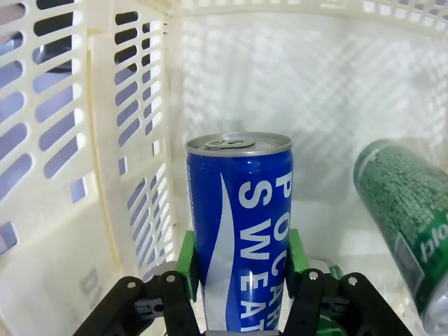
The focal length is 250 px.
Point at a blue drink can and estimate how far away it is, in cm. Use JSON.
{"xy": [240, 171], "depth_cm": 9.9}
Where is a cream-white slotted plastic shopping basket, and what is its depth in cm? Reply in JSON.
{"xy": [101, 111], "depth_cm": 11.2}
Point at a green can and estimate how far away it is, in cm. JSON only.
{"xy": [402, 189], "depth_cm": 10.0}
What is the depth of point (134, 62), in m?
0.134
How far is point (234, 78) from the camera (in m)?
0.173
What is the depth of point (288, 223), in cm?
11.8
